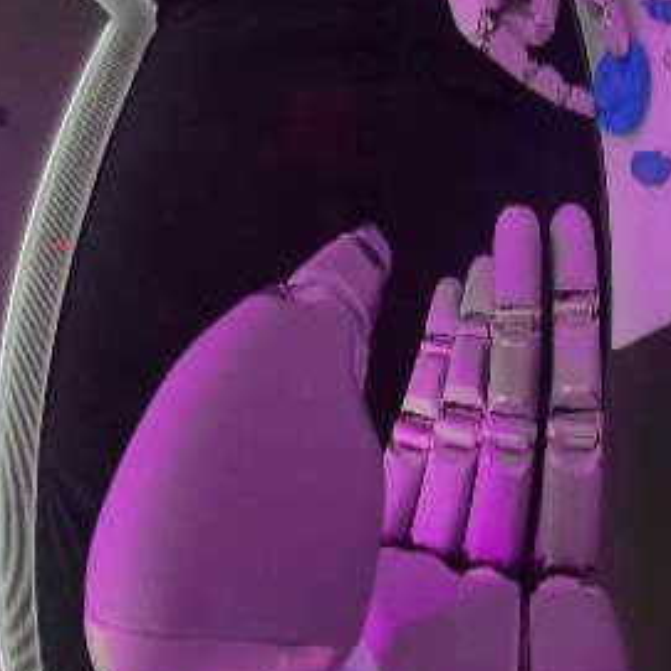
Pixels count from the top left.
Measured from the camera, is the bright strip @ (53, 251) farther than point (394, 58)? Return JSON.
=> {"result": true}
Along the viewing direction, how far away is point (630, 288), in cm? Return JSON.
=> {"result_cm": 20.7}
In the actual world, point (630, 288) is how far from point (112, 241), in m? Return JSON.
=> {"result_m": 1.336}
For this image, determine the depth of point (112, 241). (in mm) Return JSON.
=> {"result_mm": 1027}
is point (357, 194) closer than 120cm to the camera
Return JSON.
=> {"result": true}
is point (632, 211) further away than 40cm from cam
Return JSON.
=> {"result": false}
